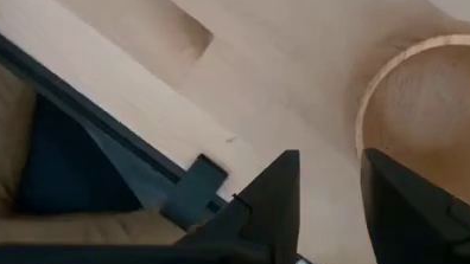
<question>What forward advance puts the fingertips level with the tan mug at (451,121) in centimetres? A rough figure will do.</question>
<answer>12 centimetres.</answer>
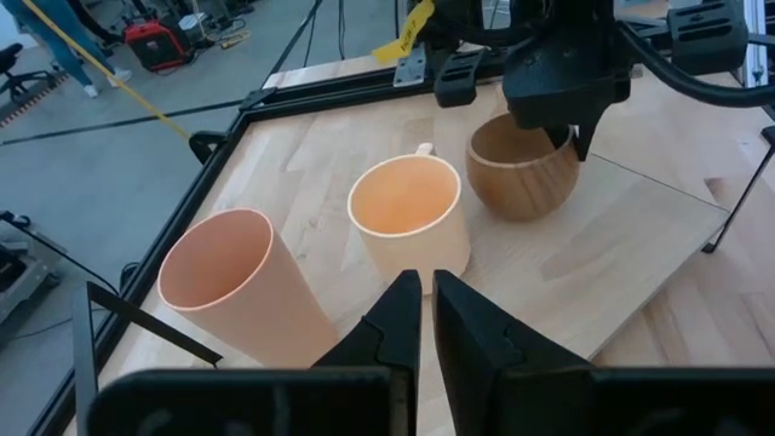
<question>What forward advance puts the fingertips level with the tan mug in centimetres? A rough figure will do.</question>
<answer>20 centimetres.</answer>
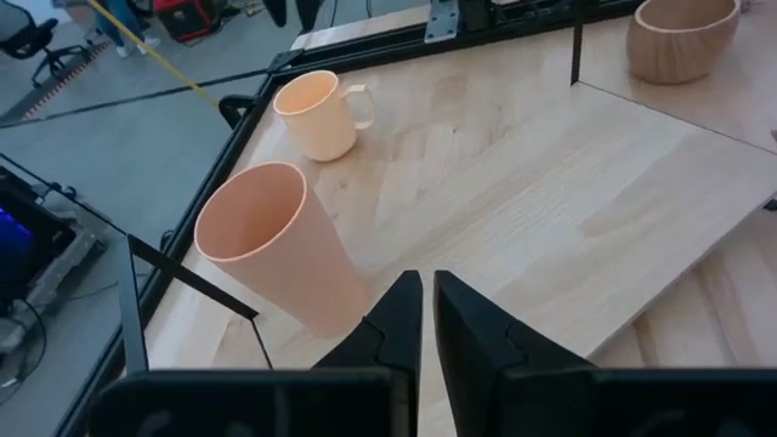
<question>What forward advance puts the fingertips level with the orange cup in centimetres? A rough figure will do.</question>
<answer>11 centimetres.</answer>
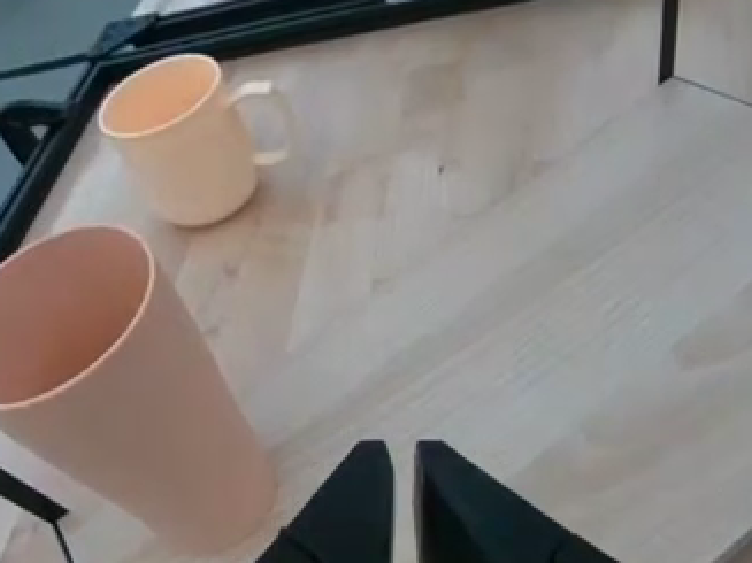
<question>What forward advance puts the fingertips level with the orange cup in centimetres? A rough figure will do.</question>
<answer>11 centimetres.</answer>
